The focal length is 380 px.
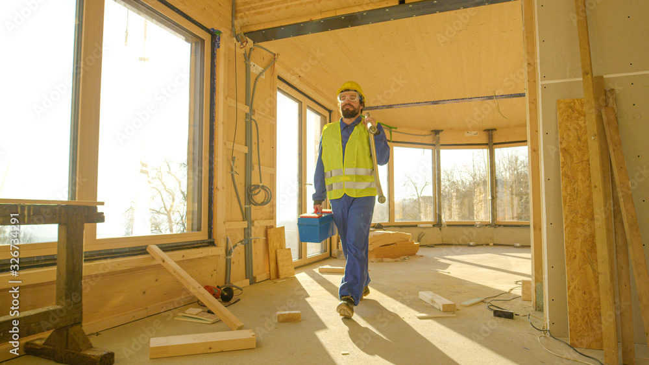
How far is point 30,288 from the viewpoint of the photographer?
91.5 inches

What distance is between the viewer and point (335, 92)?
7301mm

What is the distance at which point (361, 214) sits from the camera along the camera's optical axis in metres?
3.18

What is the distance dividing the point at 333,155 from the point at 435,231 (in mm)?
7663

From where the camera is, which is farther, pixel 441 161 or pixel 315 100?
pixel 441 161

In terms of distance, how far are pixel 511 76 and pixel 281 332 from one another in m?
6.07

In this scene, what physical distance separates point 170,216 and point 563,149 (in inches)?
130

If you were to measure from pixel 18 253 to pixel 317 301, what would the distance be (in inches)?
93.8

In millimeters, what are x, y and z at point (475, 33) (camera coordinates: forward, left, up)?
(5000, -2007, 1986)

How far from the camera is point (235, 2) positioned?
171 inches

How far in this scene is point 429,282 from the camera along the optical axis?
4.65 meters

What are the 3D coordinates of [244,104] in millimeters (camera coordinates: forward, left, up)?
(4582, 969, 949)

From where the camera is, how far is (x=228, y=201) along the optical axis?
168 inches

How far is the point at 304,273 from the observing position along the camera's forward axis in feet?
17.5

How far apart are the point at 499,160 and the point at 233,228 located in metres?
8.60

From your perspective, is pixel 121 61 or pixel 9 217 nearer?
pixel 9 217

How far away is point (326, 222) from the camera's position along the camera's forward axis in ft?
12.9

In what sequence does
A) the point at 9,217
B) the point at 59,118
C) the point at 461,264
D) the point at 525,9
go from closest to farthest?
1. the point at 9,217
2. the point at 59,118
3. the point at 525,9
4. the point at 461,264

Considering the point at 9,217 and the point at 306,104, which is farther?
the point at 306,104

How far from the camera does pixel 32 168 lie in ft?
8.04

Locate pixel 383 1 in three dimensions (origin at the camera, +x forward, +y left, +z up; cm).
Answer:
(390, -61, 188)

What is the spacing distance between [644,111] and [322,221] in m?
2.68

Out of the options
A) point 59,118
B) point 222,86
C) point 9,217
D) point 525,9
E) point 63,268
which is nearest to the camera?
point 9,217
